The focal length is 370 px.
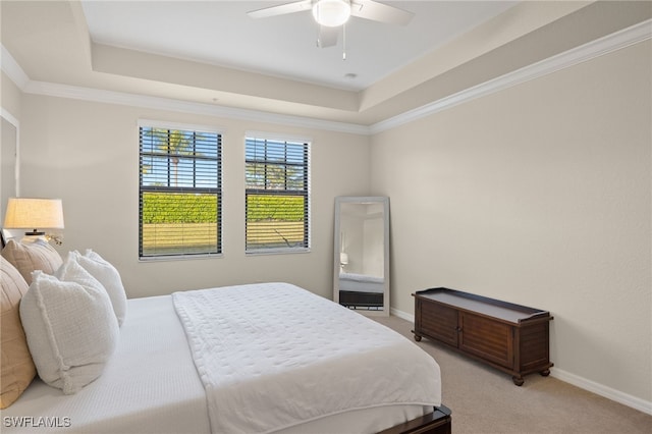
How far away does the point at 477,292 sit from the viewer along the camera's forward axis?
373 centimetres

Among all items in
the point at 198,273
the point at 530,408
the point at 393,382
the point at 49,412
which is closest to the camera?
the point at 49,412

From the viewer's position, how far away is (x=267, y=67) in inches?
151

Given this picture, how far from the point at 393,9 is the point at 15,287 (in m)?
2.31

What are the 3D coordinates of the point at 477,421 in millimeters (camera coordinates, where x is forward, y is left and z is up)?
(2357, -975, -1317)

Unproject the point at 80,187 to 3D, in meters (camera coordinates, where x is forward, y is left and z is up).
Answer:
(3.69, 2.47, 0.29)

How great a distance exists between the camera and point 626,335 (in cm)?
259

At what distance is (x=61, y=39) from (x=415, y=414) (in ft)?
11.0

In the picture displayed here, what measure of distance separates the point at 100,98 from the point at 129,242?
4.98 ft

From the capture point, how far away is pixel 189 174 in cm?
425

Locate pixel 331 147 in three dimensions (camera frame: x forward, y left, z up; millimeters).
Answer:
(5090, -78, 971)

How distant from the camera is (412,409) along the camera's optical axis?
177 cm

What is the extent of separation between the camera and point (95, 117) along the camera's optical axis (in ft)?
12.3

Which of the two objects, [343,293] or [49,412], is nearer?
[49,412]

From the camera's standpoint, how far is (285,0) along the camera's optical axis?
268cm

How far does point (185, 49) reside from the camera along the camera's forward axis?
11.2ft

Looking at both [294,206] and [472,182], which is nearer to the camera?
[472,182]

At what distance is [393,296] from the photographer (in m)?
4.94

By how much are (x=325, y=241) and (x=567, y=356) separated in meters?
2.97

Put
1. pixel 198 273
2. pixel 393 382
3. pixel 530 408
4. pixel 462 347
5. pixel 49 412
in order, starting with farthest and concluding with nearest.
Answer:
pixel 198 273 → pixel 462 347 → pixel 530 408 → pixel 393 382 → pixel 49 412

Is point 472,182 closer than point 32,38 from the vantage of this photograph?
No

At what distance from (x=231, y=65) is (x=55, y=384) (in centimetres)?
324

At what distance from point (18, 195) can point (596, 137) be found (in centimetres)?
486
